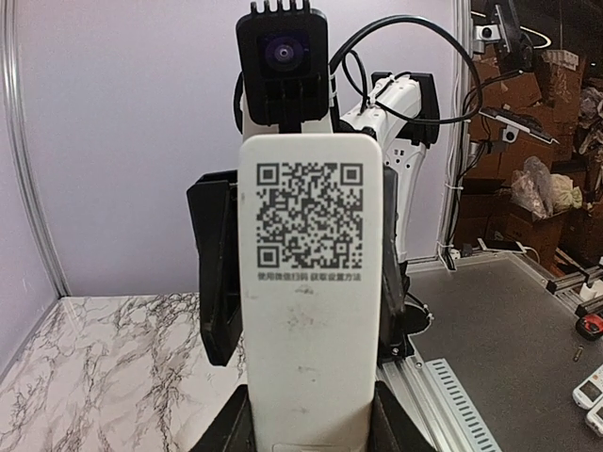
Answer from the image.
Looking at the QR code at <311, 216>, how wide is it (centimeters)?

2.5 cm

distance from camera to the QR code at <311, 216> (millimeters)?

75 mm

